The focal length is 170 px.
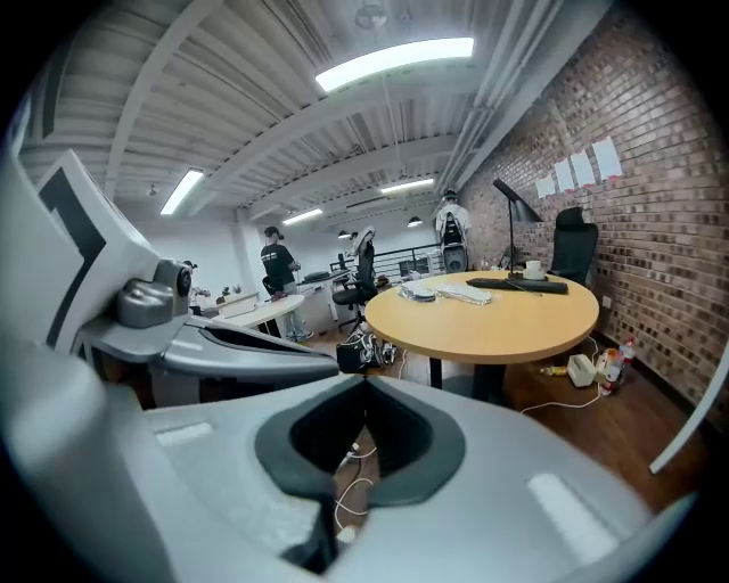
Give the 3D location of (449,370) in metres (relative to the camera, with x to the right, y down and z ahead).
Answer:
(0.682, 0.654, 1.253)

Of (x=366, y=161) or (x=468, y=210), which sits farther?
(x=468, y=210)

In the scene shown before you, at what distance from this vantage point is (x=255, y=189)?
10.567 ft

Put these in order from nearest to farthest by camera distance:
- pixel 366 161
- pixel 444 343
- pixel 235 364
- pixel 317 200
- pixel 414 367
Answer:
pixel 235 364 → pixel 444 343 → pixel 414 367 → pixel 366 161 → pixel 317 200

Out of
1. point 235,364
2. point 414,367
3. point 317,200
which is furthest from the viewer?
point 317,200

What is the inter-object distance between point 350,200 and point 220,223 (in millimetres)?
3705

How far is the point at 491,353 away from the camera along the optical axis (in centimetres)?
29.9

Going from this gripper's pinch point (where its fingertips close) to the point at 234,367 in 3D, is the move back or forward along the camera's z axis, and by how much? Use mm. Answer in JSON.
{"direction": "back", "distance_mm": 39}

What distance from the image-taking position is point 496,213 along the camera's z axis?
2.592 meters

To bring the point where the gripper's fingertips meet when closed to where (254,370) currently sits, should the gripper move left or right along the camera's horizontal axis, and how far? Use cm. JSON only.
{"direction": "left", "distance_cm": 5.0}

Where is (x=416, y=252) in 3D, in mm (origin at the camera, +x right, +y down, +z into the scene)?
(1547, -1193, 5100)

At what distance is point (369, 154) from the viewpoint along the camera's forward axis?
289.5cm

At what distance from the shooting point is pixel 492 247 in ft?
9.884

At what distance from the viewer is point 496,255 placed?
2923 millimetres

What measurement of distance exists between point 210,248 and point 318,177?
2.970 meters

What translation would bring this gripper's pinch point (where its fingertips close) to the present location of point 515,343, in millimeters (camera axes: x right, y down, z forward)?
(338, 63, 195)

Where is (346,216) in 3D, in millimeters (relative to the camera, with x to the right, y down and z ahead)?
(-617, -2376, 5231)

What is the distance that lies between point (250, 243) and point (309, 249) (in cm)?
192.1

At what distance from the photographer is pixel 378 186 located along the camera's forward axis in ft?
15.290

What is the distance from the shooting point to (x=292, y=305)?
1222 mm

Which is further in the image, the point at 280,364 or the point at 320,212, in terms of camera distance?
the point at 320,212

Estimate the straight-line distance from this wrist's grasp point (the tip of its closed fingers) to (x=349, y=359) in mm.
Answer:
1503

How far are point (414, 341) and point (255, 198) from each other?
5030 mm

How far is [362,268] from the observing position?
89.45 inches

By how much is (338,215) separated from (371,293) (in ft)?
13.214

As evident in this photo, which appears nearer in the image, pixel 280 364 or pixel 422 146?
pixel 280 364

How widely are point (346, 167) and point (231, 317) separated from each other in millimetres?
3398
